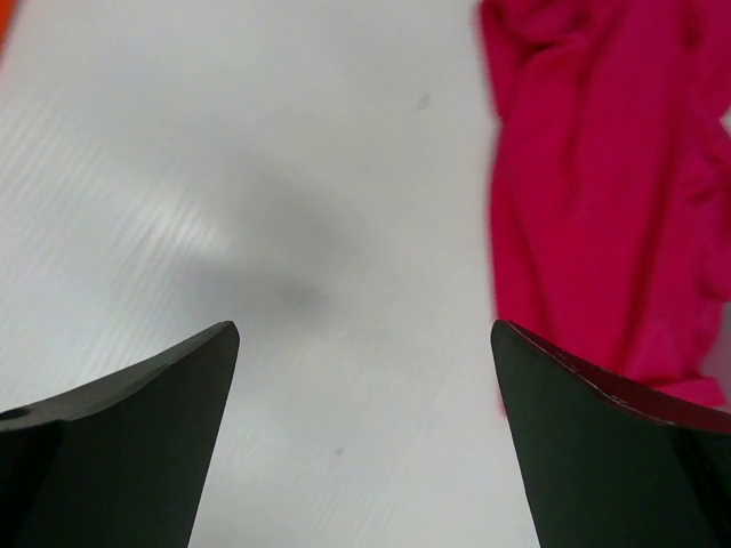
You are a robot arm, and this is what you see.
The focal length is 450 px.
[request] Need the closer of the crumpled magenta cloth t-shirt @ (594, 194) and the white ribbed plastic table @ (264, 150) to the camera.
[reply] white ribbed plastic table
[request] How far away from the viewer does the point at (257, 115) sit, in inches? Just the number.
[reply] 10.5
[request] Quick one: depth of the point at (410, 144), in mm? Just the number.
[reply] 295
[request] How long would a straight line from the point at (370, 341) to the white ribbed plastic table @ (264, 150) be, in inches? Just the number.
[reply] 5.5
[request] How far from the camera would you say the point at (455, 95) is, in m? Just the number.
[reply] 0.301
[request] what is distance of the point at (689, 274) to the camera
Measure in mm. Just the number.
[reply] 326
